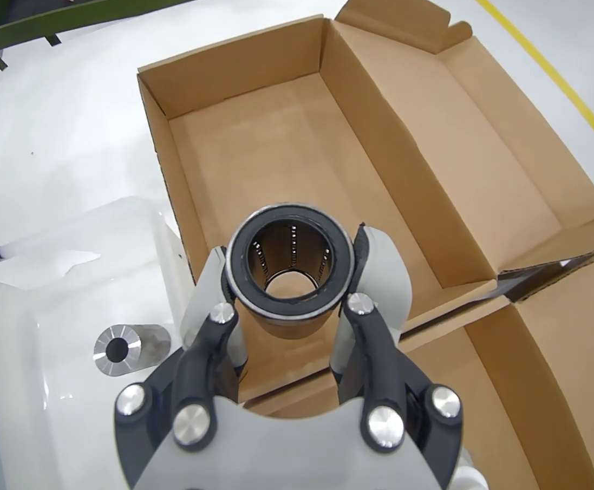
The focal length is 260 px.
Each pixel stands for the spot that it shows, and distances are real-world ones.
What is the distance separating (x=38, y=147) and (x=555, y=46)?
223.1 cm

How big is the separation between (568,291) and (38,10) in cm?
130.8

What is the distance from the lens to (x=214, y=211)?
0.273 m

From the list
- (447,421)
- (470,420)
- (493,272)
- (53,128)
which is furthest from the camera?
(53,128)

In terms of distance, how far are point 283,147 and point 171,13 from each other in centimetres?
30.7

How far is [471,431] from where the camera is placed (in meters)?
0.211

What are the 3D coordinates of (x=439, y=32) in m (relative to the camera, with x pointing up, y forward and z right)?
(0.290, 0.334, 0.193)

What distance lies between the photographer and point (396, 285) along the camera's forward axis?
0.325 feet

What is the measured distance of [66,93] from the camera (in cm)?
33.3

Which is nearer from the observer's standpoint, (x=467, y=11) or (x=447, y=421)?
(x=447, y=421)

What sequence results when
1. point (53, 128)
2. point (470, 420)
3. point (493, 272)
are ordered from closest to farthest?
point (493, 272), point (470, 420), point (53, 128)

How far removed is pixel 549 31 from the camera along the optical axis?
1311 mm

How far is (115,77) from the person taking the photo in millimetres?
339

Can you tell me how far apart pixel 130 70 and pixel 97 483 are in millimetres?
470

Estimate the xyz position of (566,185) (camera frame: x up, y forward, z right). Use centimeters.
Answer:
(7.3, 29.2, 32.8)

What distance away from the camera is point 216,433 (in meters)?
0.056

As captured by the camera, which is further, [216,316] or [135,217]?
[135,217]

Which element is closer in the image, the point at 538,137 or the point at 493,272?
the point at 493,272

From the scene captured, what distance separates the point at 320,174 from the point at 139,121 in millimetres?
235

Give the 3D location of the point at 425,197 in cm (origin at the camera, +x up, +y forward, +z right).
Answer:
(4.2, 23.1, 11.4)

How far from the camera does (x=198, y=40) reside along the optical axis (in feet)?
1.171

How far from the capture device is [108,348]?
0.191 metres

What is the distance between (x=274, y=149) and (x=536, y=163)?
1.074 ft
